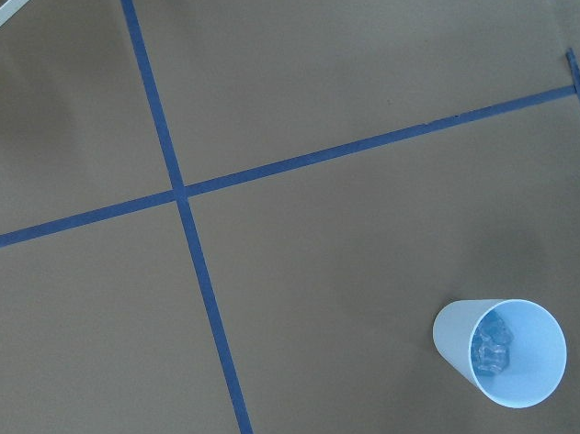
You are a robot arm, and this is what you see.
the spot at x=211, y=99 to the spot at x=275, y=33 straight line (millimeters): 85
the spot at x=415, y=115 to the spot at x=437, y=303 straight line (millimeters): 174
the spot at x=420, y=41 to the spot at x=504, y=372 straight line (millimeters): 303
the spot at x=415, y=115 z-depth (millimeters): 398
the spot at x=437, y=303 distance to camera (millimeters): 387
